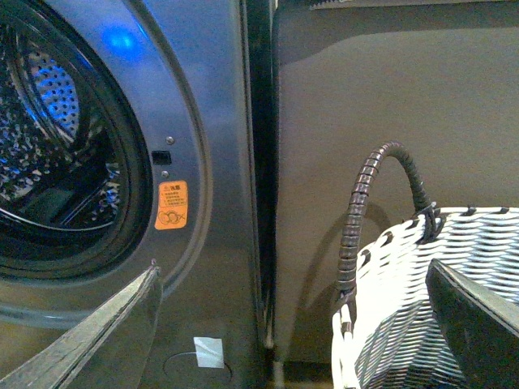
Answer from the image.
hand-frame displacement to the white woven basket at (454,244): Right: 18.9 cm, then down: 13.4 cm, then forward: 18.3 cm.
